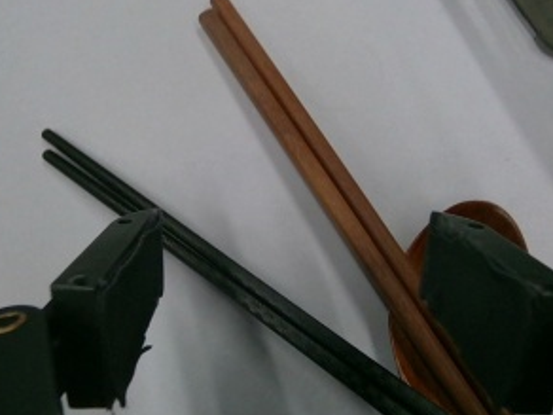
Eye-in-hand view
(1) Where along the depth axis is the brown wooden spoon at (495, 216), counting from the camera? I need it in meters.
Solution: 0.135 meters.
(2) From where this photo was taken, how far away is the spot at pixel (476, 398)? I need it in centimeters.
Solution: It's about 11.9 centimeters away.
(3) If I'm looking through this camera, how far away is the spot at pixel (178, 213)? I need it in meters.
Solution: The spot at pixel (178, 213) sits about 0.142 meters away.
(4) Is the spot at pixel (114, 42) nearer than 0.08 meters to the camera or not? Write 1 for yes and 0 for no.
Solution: 0
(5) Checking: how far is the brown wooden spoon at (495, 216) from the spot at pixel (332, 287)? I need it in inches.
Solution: Looks like 2.2 inches.
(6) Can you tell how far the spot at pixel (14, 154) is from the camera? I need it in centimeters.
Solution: Around 14.3 centimeters.
